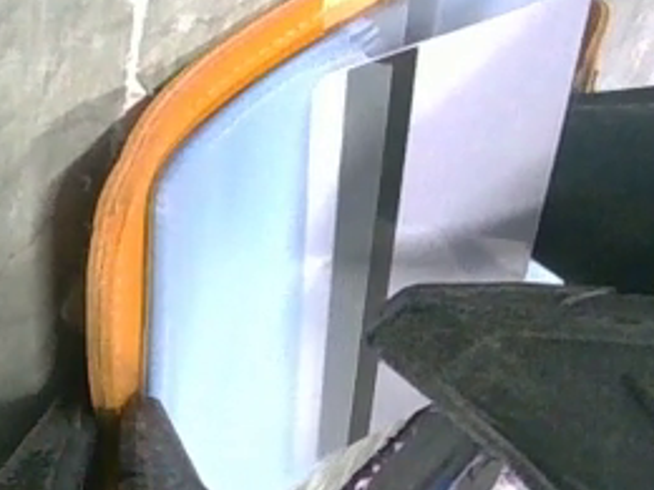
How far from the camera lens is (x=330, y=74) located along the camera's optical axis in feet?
0.505

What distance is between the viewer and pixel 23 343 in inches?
5.07

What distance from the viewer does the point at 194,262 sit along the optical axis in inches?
5.65

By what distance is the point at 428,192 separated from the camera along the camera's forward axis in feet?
0.598

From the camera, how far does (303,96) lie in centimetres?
15.1

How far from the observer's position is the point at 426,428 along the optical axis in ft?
1.154

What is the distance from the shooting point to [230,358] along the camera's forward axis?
0.530 feet

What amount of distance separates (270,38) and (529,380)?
0.061 meters

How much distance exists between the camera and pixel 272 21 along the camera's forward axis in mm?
146

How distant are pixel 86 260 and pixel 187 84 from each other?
0.083ft

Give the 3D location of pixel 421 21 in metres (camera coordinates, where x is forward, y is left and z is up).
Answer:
(0.181, -0.014, 0.036)

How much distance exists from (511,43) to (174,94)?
6.7 cm

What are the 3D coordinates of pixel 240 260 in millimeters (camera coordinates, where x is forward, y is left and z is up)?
(153, 13, -2)

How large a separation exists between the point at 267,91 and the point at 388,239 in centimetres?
4.6

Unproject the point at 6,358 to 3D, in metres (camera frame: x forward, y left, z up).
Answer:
(0.127, 0.039, -0.014)

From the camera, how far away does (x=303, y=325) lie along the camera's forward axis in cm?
17.6

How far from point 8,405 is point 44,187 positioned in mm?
31

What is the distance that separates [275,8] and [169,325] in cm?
4.5
